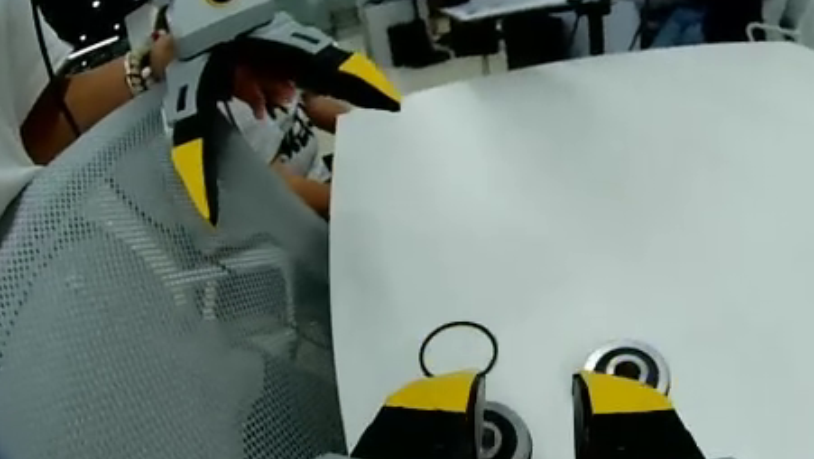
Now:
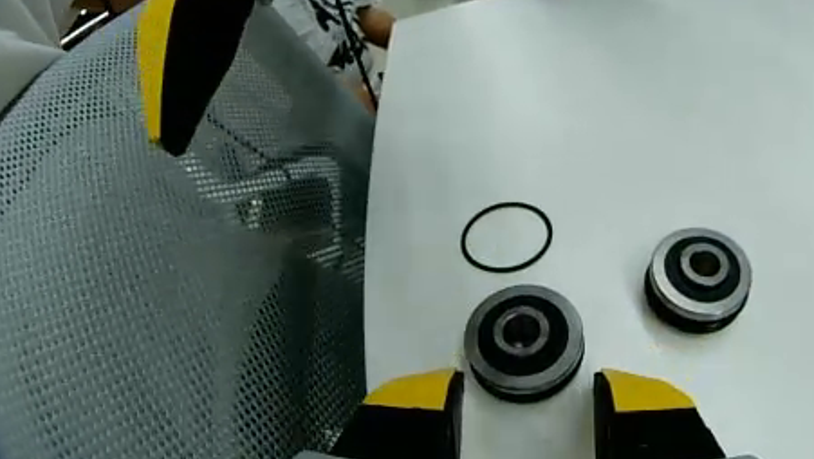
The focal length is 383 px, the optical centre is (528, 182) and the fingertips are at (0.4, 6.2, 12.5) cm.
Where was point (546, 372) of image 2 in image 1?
out of view
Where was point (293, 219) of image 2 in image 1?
[247, 308]
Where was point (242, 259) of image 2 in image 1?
[207, 350]
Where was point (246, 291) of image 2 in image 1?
[212, 382]
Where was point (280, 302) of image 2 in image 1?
[245, 389]
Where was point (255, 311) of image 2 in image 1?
[222, 402]
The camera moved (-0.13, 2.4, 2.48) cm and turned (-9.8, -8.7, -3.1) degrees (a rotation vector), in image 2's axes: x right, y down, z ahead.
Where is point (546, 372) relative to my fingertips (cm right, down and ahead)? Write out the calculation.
Same point in image 1: out of view, so can't triangulate
Depth by eye ≈ 11.3 cm
Right of the camera ≈ 0.6 cm
Down from the camera ≈ 6.2 cm
Offset = (right, down, depth) - fingertips = (0.6, 6.2, 11.3) - (0.4, 6.2, 12.5) = (0.2, 0.0, -1.2) cm
Would the fingertips close on that exact spot? yes
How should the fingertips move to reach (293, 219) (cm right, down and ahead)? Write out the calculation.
Same point in image 1: (247, 308)
Lens distortion: too large to triangulate
Depth by eye ≈ 18.5 cm
Right of the camera ≈ -13.2 cm
Down from the camera ≈ 2.1 cm
Offset = (right, down, depth) - fingertips = (-13.2, 2.1, 18.5) - (0.4, 6.2, 12.5) = (-13.6, -4.1, 6.0) cm
Would the fingertips close on that exact spot? no
